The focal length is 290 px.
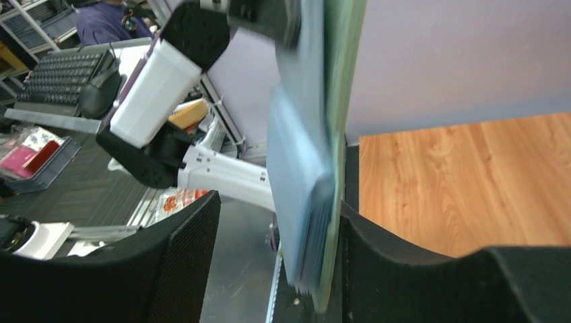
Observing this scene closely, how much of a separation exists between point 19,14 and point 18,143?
1.498 metres

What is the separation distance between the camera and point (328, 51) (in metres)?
0.087

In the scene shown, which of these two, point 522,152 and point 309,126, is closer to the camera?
point 309,126

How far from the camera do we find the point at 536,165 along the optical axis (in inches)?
21.07

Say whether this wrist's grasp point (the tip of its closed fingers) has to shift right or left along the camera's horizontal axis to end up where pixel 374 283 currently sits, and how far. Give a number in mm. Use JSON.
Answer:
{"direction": "right", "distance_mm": 27}

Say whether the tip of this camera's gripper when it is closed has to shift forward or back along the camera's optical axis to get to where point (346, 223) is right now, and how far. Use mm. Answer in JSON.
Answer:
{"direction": "back", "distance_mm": 49}

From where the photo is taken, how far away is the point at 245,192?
0.462m

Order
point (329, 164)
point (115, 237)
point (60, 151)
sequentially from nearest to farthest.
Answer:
1. point (329, 164)
2. point (115, 237)
3. point (60, 151)

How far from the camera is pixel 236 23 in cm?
17.1

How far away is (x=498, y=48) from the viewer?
1.838 ft

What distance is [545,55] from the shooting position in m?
0.555

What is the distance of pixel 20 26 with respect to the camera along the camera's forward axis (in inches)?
127.07

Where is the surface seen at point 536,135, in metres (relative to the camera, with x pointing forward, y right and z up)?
(0.578, 0.511, 0.049)

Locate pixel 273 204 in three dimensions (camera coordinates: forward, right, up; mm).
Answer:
(469, -16, -73)

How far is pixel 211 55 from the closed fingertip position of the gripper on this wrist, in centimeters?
20.5

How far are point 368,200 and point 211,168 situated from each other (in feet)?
1.102

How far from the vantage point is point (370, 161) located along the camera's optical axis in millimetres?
671

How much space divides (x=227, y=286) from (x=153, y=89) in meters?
0.407

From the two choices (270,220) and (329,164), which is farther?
(270,220)

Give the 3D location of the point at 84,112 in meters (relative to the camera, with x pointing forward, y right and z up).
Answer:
(0.482, -0.333, 0.079)

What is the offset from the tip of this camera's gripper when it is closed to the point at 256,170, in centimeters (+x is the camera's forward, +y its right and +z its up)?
(32.3, -3.7, 0.2)

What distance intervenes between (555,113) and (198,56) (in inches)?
29.81

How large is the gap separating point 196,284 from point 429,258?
0.270 ft

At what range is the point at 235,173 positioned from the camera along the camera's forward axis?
455 mm

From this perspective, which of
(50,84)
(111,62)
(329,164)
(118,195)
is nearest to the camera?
(329,164)

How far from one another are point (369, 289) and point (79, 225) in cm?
275.9
